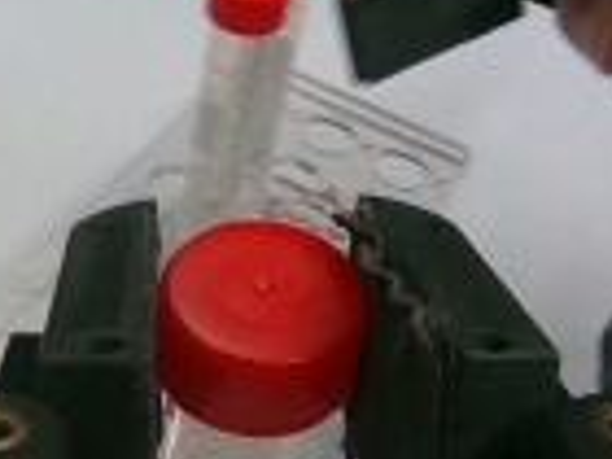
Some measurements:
Q: how far between the point at 483,41 and the red-capped tube at 255,321
No need to be exact. Answer in a sentence.
A: Between the point at 483,41 and the red-capped tube at 255,321, the distance is 404 mm.
Q: Is the red-capped tube at 255,321 less than 57 mm away from where the picture was taken?
A: Nope
Q: How far is the point at 268,399 from the point at 216,168? No need to be exact. Answer in a sentence.
A: In the real scene, the point at 268,399 and the point at 216,168 are separated by 192 mm, point to point.
Q: Depth estimate for the point at 386,37, please. No need to be exact. Answer in a sentence.
A: The distance between the camera and the point at 386,37 comes out to 206 mm.
Q: The point at 120,181 and the point at 286,102: distance? No need to be exact. Answer in a sentence.
A: The distance of the point at 120,181 from the point at 286,102 is about 99 mm.
